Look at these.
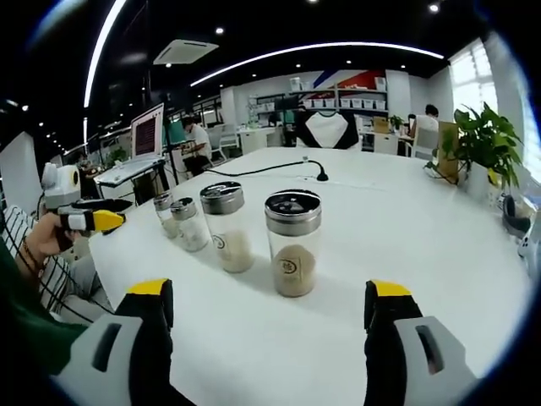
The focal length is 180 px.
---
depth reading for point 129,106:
342 cm
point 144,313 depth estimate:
6 cm
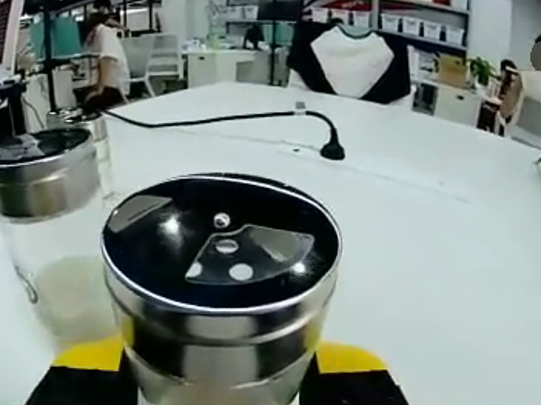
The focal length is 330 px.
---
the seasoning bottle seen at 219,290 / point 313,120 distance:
64 cm
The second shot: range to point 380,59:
109 cm
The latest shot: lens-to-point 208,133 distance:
53 cm
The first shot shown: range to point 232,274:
24 cm
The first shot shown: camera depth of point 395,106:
323 cm
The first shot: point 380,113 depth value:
351 cm
